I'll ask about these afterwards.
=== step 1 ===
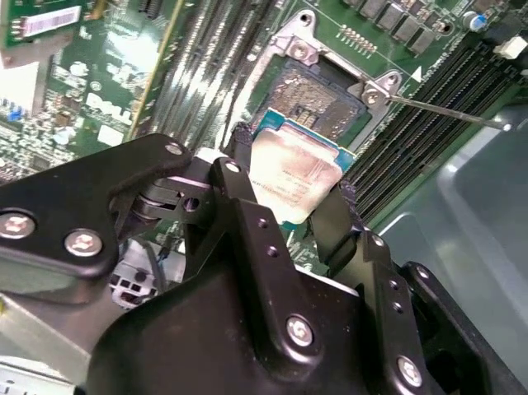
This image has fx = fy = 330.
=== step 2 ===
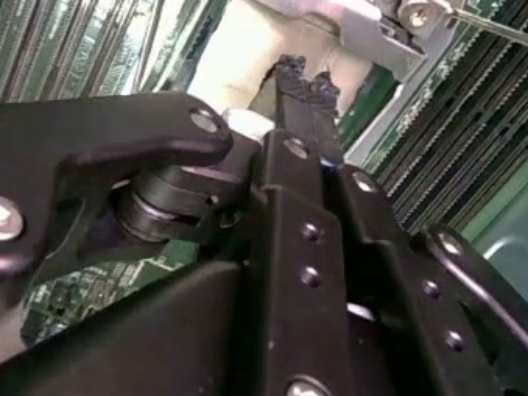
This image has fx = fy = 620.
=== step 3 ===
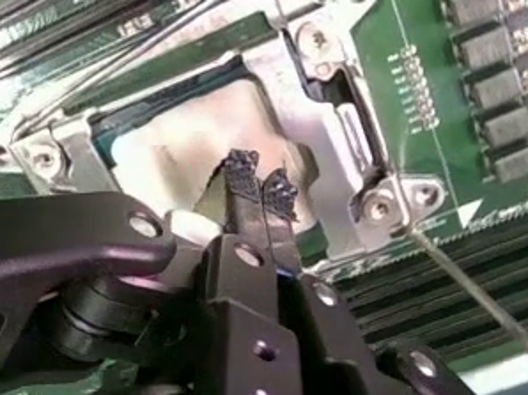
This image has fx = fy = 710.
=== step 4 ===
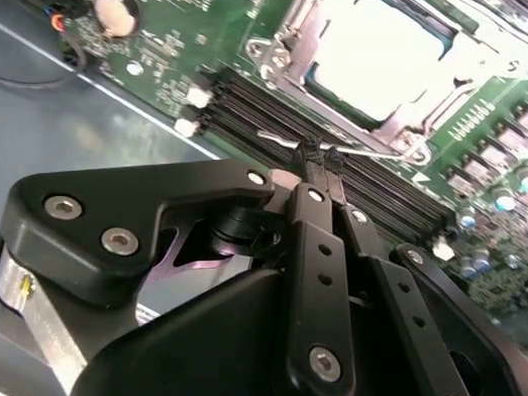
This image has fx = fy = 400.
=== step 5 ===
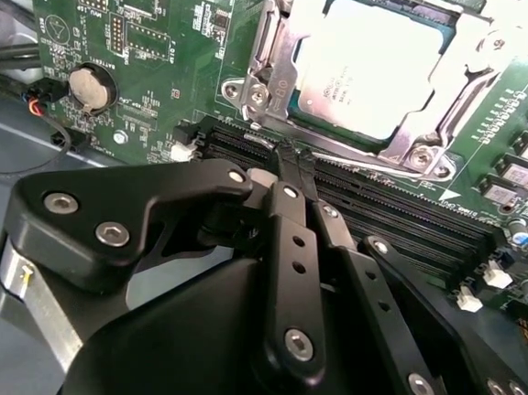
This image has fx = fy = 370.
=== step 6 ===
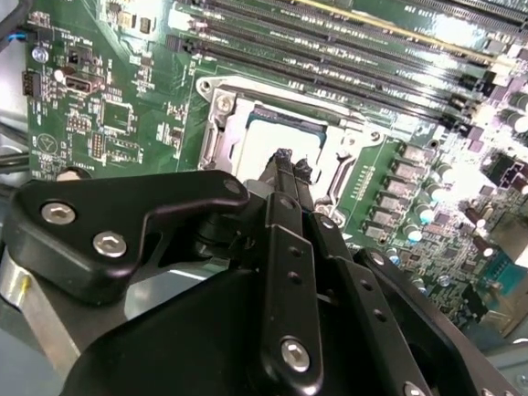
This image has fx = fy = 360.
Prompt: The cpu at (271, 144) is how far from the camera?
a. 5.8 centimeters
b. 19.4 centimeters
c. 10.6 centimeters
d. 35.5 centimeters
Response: b.

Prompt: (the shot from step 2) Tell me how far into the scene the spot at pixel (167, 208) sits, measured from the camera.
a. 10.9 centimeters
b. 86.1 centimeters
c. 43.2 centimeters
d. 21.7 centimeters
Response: a.

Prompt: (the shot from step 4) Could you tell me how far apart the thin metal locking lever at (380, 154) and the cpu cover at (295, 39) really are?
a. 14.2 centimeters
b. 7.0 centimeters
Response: b.

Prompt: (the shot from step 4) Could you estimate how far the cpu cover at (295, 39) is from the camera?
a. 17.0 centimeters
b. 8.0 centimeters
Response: a.

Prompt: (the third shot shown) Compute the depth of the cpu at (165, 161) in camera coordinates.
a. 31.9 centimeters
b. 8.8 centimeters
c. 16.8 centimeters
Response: c.

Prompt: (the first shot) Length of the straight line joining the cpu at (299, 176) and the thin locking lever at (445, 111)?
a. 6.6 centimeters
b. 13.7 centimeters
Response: a.

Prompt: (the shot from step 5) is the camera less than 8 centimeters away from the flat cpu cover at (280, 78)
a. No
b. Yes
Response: a.

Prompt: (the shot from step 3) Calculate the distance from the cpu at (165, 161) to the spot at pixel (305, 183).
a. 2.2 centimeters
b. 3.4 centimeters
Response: b.

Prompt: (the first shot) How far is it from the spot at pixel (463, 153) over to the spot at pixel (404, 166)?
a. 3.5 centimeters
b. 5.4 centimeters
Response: a.

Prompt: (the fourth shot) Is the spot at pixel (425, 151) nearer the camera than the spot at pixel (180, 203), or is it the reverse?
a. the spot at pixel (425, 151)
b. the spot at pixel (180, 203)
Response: b.

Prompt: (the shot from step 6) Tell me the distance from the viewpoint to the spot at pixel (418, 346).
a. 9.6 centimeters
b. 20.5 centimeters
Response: a.

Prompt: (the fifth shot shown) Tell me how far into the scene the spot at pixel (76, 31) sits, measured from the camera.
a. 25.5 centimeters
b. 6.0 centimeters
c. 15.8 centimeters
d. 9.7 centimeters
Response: c.

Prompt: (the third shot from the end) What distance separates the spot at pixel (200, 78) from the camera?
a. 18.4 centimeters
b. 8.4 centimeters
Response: a.

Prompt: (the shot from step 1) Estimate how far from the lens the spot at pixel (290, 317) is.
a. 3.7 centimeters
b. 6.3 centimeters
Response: b.

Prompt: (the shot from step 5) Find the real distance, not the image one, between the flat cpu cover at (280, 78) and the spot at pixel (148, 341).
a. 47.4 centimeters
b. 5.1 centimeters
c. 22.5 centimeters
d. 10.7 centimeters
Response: d.

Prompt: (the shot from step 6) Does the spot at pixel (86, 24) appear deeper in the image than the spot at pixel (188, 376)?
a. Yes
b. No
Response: a.

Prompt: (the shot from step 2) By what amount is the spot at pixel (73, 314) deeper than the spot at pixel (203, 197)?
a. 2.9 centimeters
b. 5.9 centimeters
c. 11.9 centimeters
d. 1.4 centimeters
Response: c.

